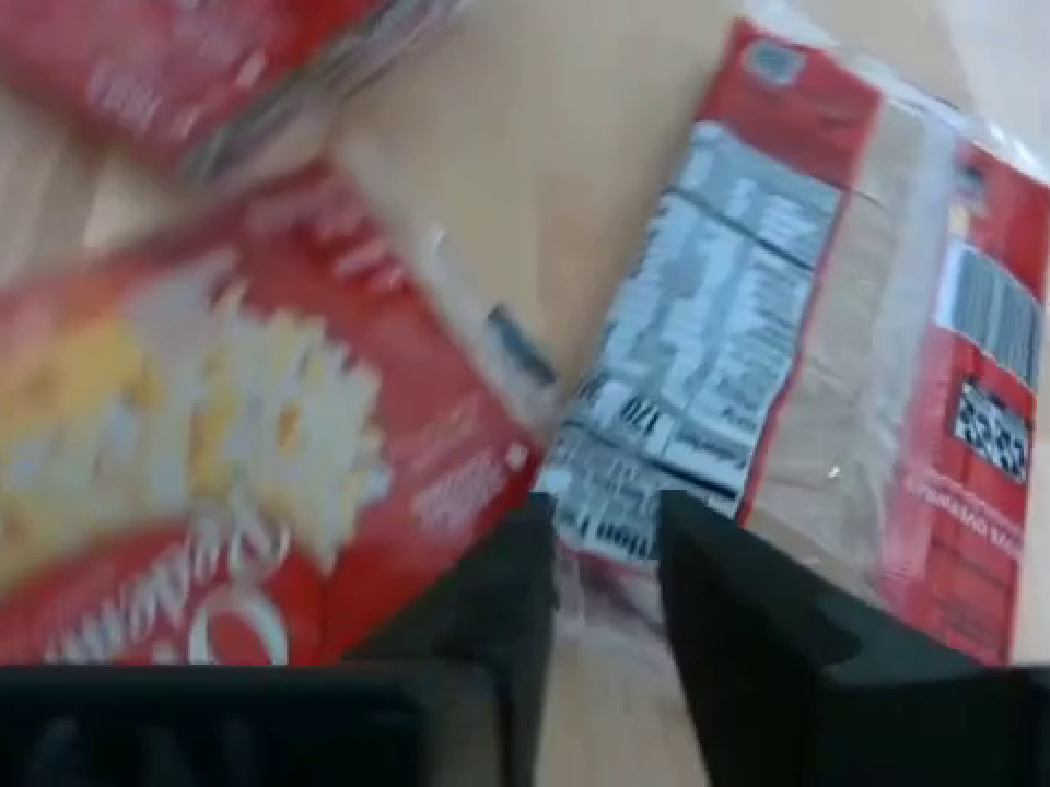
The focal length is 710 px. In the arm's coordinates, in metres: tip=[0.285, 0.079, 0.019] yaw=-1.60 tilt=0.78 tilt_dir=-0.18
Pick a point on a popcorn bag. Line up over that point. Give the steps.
Popcorn bag: at (808, 390)
Where the gripper would land: (581, 536)
Error right in the image: about 0.047 m
Error up in the image: about 0.032 m
Image right, in the arm's axes = (cos(yaw), sin(yaw)) = (cos(-1.60), sin(-1.60)) = (-0.029, -1.000)
Image up, in the arm's axes = (-sin(yaw), cos(yaw)) = (1.000, -0.029)
Move = error right * image right + error up * image up = 0.047 * (-0.029, -1.000) + 0.032 * (1.000, -0.029) = (0.031, -0.048) m
Goal = tip + move = (0.285, 0.079) + (0.031, -0.048) = (0.316, 0.031) m
Length of the move = sqrt(0.031^2 + (-0.048)^2) = 0.057 m
Lined up to begin with (within 0.02 m)? 0.057 >= 0.02, so no
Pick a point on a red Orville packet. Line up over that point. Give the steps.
Red Orville packet: at (182, 75)
Where the gripper would land: (581, 536)
Error right in the image: about -0.082 m
Error up in the image: about 0.091 m
Image right, in the arm's axes = (cos(yaw), sin(yaw)) = (cos(-1.60), sin(-1.60)) = (-0.029, -1.000)
Image up, in the arm's axes = (-sin(yaw), cos(yaw)) = (1.000, -0.029)
Move = error right * image right + error up * image up = -0.082 * (-0.029, -1.000) + 0.091 * (1.000, -0.029) = (0.093, 0.079) m
Goal = tip + move = (0.285, 0.079) + (0.093, 0.079) = (0.378, 0.158) m
Length of the move = sqrt(0.093^2 + 0.079^2) = 0.122 m
Lined up to begin with (within 0.02 m)? 0.122 >= 0.02, so no
